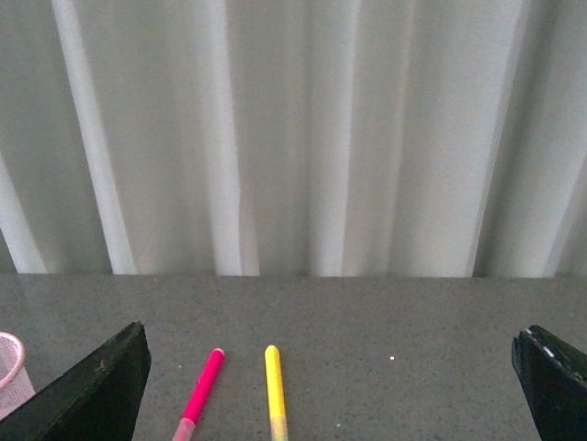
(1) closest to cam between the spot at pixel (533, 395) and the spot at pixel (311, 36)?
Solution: It looks like the spot at pixel (533, 395) is nearer.
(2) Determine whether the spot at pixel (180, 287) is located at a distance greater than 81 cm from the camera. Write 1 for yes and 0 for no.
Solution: 0
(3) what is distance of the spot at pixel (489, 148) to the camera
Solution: That's 55.0 cm.
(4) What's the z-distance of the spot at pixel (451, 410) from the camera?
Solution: Close to 43.2 cm.
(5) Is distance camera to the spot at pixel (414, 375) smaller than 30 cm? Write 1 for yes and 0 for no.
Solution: 0
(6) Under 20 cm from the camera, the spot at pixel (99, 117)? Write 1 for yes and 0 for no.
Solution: 0
